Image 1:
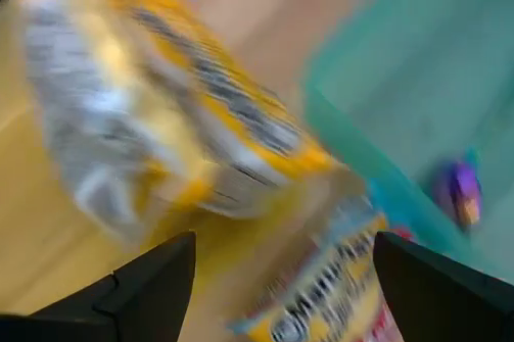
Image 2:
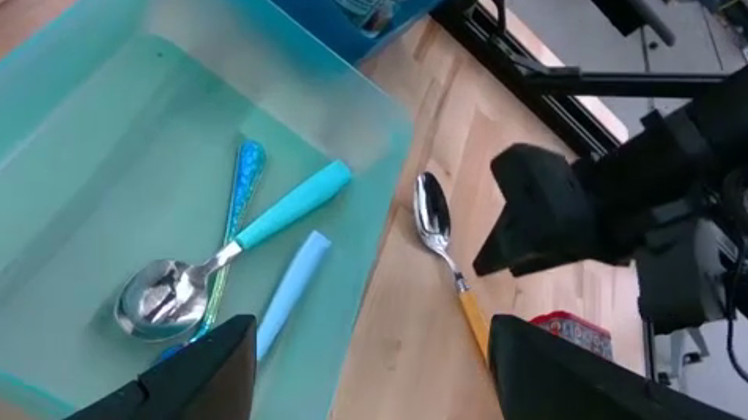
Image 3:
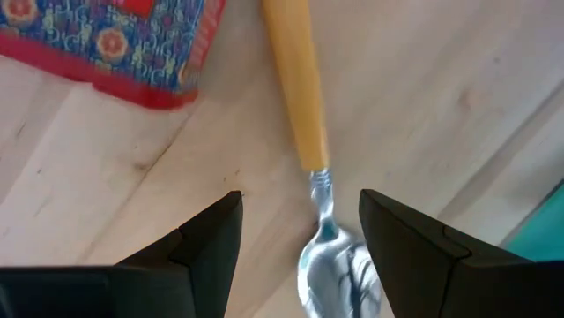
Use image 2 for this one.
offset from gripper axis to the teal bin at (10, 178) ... Left by 0.17 m, then up by 0.00 m.
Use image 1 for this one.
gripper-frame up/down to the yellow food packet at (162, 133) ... Up by 0.03 m.
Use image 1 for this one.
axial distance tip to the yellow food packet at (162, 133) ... 0.03 m.
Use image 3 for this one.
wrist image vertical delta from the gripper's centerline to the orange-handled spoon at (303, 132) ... Up by 0.02 m.
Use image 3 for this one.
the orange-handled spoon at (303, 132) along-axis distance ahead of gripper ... 0.03 m.
